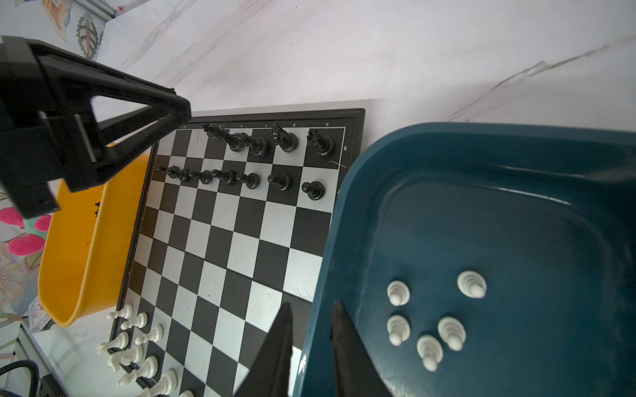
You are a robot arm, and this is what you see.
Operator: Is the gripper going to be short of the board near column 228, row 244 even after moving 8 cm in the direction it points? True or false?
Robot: true
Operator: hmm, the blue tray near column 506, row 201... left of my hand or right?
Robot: right
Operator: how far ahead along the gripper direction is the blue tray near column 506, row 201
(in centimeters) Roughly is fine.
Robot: 7
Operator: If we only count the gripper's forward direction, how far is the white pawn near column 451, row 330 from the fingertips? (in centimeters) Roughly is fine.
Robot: 3
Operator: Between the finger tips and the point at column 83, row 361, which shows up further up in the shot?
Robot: the finger tips
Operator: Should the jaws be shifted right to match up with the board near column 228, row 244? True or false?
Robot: false
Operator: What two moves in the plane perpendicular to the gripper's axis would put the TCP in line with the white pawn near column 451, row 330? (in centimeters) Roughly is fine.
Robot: right: 9, then down: 5
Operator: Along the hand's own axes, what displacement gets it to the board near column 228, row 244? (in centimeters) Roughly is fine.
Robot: left: 8, then down: 7, then forward: 12
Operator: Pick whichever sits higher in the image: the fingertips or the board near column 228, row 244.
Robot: the board near column 228, row 244
